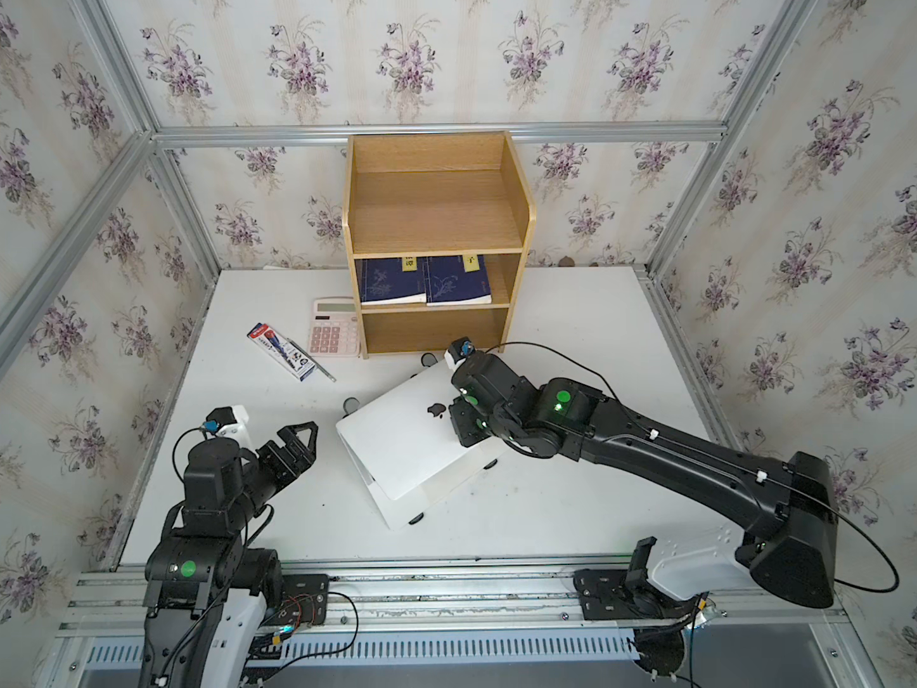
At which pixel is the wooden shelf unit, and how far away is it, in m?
(466, 196), 0.915 m
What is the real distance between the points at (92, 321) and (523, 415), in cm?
73.6
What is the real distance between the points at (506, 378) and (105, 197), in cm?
73.8
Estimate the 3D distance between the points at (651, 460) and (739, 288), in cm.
72.0
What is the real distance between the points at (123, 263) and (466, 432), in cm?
74.1
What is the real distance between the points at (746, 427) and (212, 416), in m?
1.023
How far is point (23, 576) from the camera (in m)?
0.668
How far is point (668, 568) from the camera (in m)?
0.615
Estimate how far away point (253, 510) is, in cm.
59.2
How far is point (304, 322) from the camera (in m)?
1.112
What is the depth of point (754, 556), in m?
0.454
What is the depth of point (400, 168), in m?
0.960
